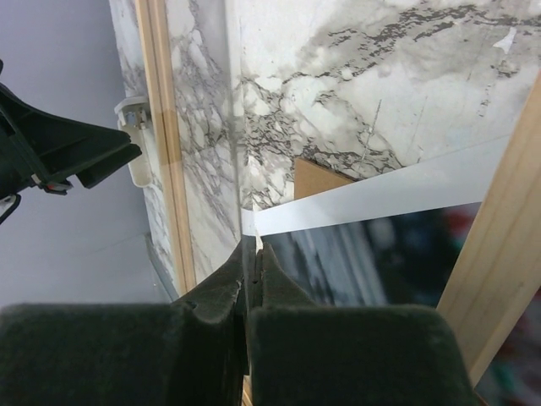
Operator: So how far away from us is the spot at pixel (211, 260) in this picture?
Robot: The spot at pixel (211, 260) sits about 36.9 centimetres away.
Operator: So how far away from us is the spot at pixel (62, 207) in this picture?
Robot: The spot at pixel (62, 207) sits about 60.2 centimetres away.
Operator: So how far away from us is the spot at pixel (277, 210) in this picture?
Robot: The spot at pixel (277, 210) sits about 20.5 centimetres away.
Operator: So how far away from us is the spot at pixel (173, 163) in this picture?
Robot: The spot at pixel (173, 163) sits about 36.0 centimetres away.
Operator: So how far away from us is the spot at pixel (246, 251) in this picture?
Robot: The spot at pixel (246, 251) sits about 12.7 centimetres away.
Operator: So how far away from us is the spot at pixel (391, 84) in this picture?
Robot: The spot at pixel (391, 84) sits about 12.1 centimetres away.
